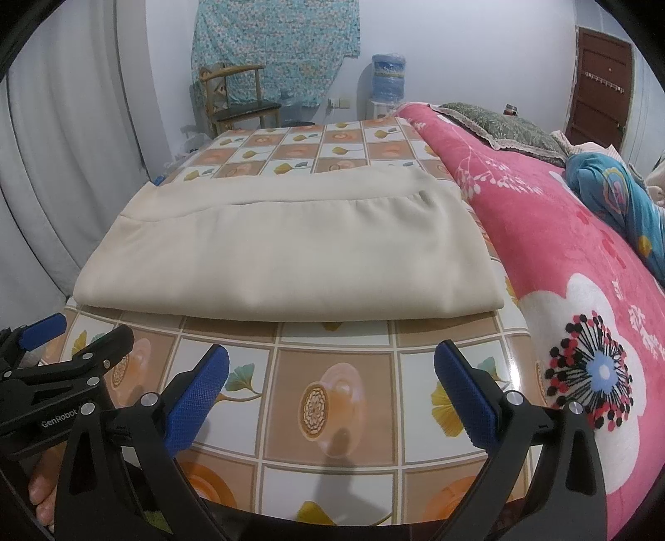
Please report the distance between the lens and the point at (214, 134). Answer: ~4.9 feet.
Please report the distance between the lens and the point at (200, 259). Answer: ~0.7 feet.
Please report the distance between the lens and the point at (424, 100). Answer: ~5.2 feet.
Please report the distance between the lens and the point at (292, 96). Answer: ~5.4 feet.
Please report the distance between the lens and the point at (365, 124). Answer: ~2.0 feet.
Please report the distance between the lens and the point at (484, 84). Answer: ~4.6 feet.
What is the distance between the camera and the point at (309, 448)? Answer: ~0.5 feet.
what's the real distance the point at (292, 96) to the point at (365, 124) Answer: ~4.9 feet.
